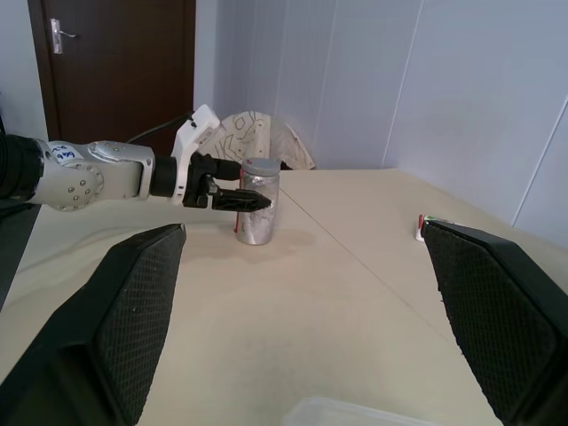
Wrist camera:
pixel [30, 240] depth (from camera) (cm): 41
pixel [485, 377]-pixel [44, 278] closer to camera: pixel [485, 377]
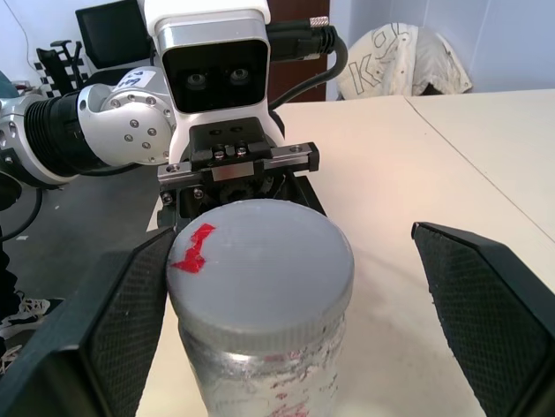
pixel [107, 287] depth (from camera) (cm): 6
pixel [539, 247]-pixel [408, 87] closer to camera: pixel [539, 247]
